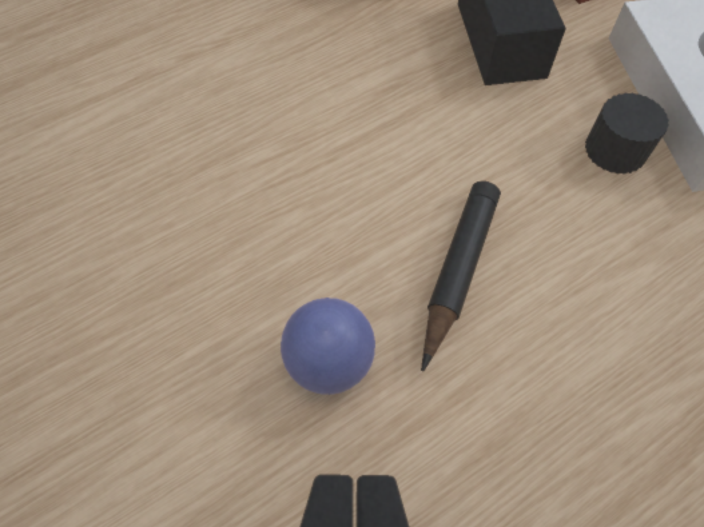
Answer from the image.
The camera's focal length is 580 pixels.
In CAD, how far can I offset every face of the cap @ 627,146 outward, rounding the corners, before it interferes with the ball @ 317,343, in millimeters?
168 millimeters.
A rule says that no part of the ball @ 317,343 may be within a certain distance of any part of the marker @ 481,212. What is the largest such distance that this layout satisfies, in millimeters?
24 millimeters.
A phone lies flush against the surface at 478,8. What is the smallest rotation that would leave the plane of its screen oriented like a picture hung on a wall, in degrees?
1°.
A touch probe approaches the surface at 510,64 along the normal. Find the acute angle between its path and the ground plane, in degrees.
0°.
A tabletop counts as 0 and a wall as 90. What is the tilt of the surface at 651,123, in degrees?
0°.
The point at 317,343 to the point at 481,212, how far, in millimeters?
116 millimeters.
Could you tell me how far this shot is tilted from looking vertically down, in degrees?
27°.
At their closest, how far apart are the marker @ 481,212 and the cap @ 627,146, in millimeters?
64 millimeters.
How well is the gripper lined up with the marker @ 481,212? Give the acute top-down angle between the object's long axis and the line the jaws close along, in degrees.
68°.
